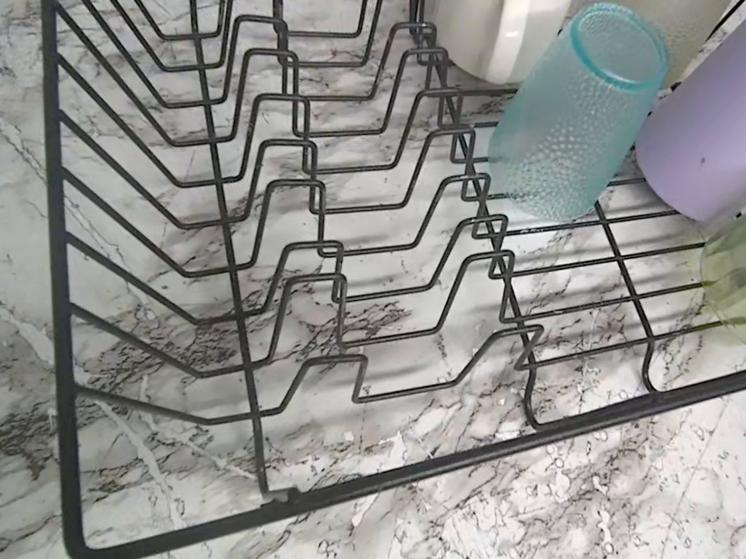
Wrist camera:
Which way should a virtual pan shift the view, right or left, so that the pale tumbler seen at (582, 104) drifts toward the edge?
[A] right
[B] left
B
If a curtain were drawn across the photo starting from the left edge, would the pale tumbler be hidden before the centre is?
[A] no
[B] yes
A
